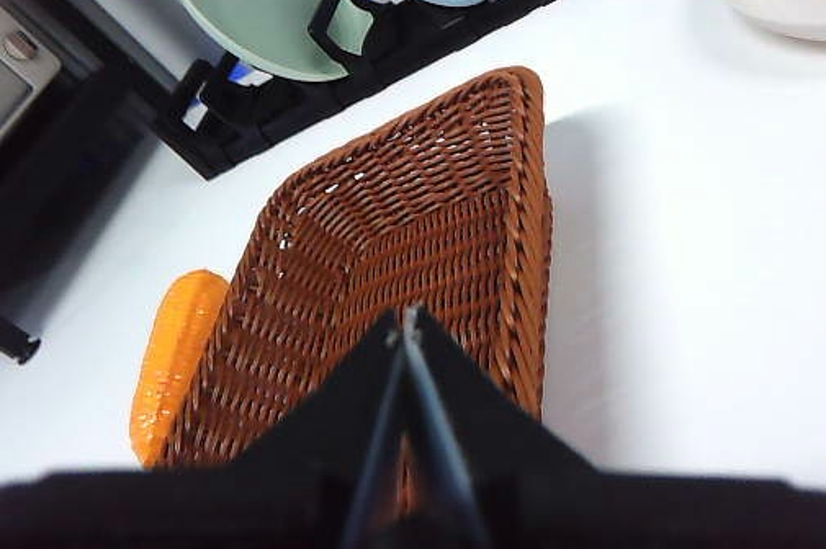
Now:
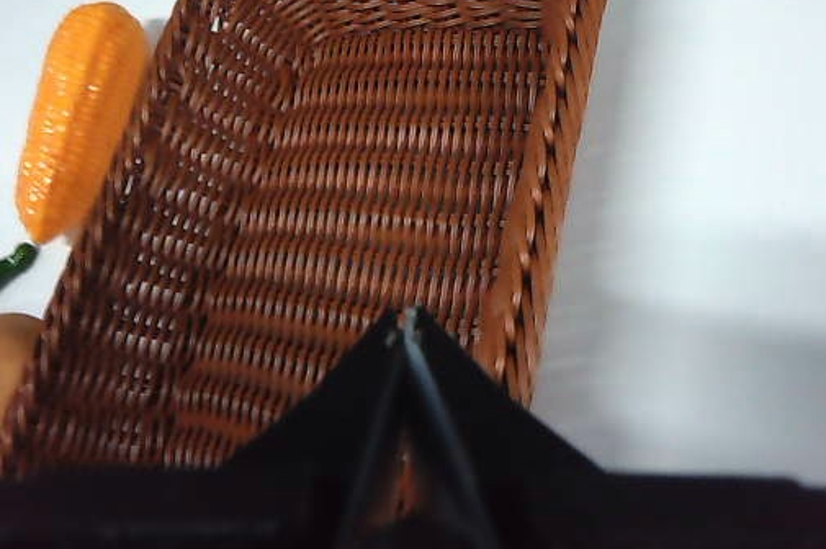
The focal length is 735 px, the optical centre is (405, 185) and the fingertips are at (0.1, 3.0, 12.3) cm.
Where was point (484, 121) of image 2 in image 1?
[484, 253]
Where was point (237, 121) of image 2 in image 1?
[304, 311]
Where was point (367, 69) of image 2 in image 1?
[401, 250]
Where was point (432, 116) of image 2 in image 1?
[453, 259]
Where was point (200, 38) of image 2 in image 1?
[270, 254]
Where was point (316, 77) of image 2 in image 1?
[363, 270]
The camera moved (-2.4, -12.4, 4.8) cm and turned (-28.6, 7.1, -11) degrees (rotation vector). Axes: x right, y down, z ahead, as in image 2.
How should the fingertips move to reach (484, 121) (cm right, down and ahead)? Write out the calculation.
Match in image 1: (484, 253)
Lens distortion: small
With the camera's turn undone = (484, 253) rotated by (28.6, -7.1, 11) degrees = (416, -123)
Shift in y = -123 − 121 = -244 px
Pixels from centre = -123 − 185 = -308 px
Depth = (focal length × move down − pixels from centre × move ahead) / shift = (735 × (-12.4) − (-308) × 4.8) / (-244) = (-9114 − (-1478.4)) / (-244) = -7635.6 / (-244) = 31.3 cm
Right of the camera = (x − centre x) × depth / focal length = (484 − 405) × 31.3 / 735 = 3.4 cm
Down from the camera = (y − centre y) × depth / focal length = (121 − 185) × 31.3 / 735 = -2.7 cm
Offset = (right, down, depth) − fingertips = (3.4, -2.7, 31.3) − (0.1, 3.0, 12.3) = (3.3, -5.7, 19.0) cm
Between the fingers? no
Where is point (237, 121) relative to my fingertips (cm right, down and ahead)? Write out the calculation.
Match in image 1: (304, 311)
Lens distortion: small
With the camera's turn undone = (304, 311) rotated by (28.6, -7.1, 11) degrees = (214, -100)
Shift in y = -100 − 121 = -221 px
Pixels from centre = -100 − 185 = -285 px
Depth = (focal length × move down − pixels from centre × move ahead) / shift = (735 × (-12.4) − (-285) × 4.8) / (-221) = (-9114 − (-1368)) / (-221) = -7746 / (-221) = 35.0 cm
Right of the camera = (x − centre x) × depth / focal length = (237 − 405) × 35.0 / 735 = -8.0 cm
Down from the camera = (y − centre y) × depth / focal length = (121 − 185) × 35.0 / 735 = -3.0 cm
Offset = (right, down, depth) − fingertips = (-8.0, -3.0, 35.0) − (0.1, 3.0, 12.3) = (-8.1, -6.0, 22.7) cm
Between the fingers? no
